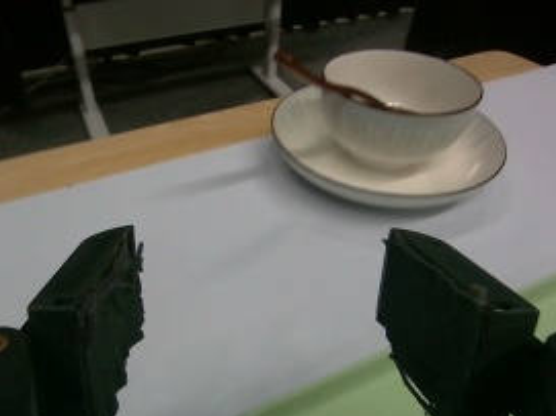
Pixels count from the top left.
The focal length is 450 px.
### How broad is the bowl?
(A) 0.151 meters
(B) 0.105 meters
(B) 0.105 meters

